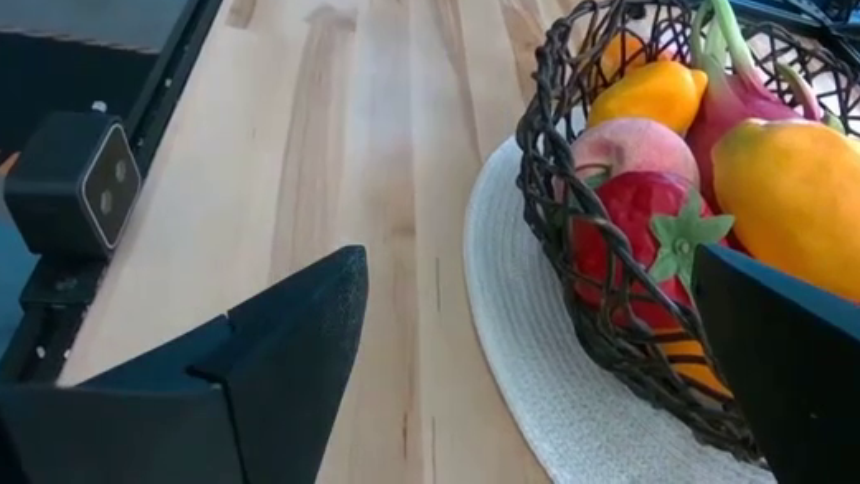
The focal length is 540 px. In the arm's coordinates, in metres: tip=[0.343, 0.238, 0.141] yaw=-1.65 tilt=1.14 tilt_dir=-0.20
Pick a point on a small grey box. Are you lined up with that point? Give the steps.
Small grey box: pixel (71, 184)
Where the gripper would land if lowered vertically: below the image
Error right in the image ≈ -0.149 m
Error up in the image ≈ 0.075 m
Image right, in the arm's axes = (cos(yaw), sin(yaw)) = (cos(-1.65), sin(-1.65)) = (-0.079, -0.997)
Image up, in the arm's axes = (-sin(yaw), cos(yaw)) = (0.997, -0.079)
Move = error right · image right + error up · image up = -0.149 · (-0.079, -0.997) + 0.075 · (0.997, -0.079) = (0.087, 0.143) m
Target = tip + move = (0.343, 0.238) + (0.087, 0.143) = (0.430, 0.381) m
Length of the move = √(0.087² + 0.143²) = 0.167 m
Lined up (within 0.02 m)? 0.167 ≥ 0.02, so no
